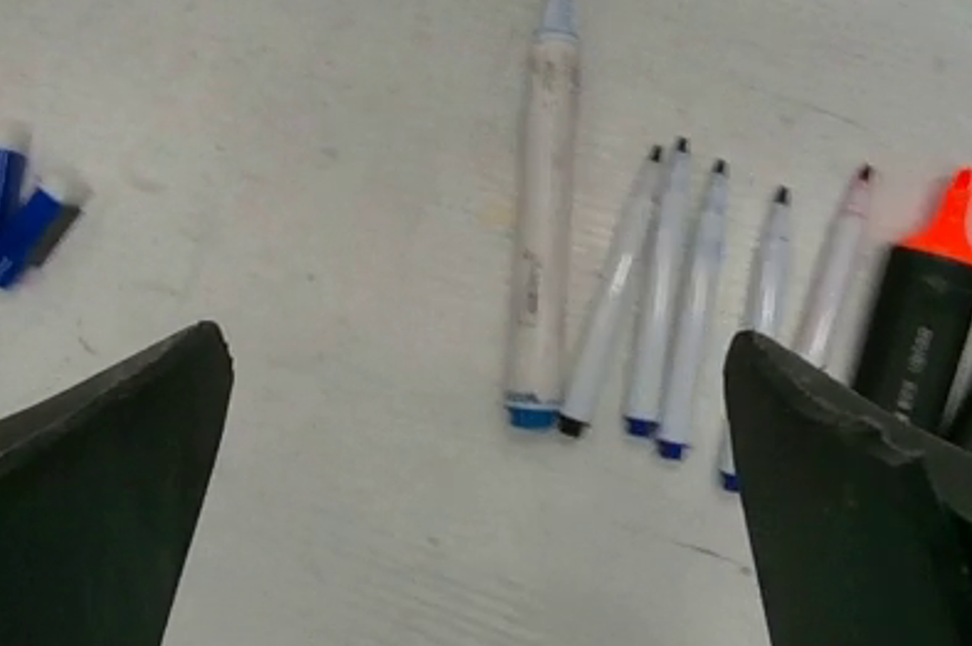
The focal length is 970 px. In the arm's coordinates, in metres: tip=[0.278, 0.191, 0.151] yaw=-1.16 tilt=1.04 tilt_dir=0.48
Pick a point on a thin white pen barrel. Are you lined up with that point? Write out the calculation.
Thin white pen barrel: at (647, 373)
Going straight down, the gripper lands at: (546, 371)
Error right in the picture ~ 0.029 m
Error up in the picture ~ -0.001 m
Picture right, in the arm's axes = (cos(yaw), sin(yaw)) = (cos(-1.16), sin(-1.16)) = (0.399, -0.917)
Picture up, in the arm's axes = (-sin(yaw), cos(yaw)) = (0.917, 0.399)
Move = error right * picture right + error up * picture up = 0.029 * (0.399, -0.917) + (-0.001) * (0.917, 0.399) = (0.011, -0.027) m
Target = tip + move = (0.278, 0.191) + (0.011, -0.027) = (0.289, 0.164) m
Length of the move = sqrt(0.011**2 + (-0.027)**2) = 0.029 m
Lined up (within 0.02 m)? 0.029 >= 0.02, so no
